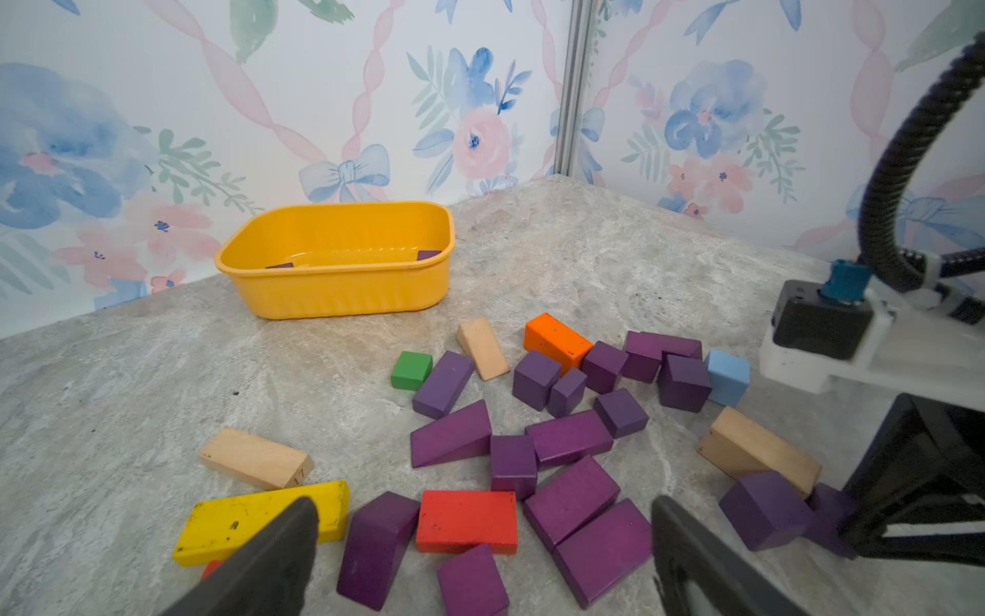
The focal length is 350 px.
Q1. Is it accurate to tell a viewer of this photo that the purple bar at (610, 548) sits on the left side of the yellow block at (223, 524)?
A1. no

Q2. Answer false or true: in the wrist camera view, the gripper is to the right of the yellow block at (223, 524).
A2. true

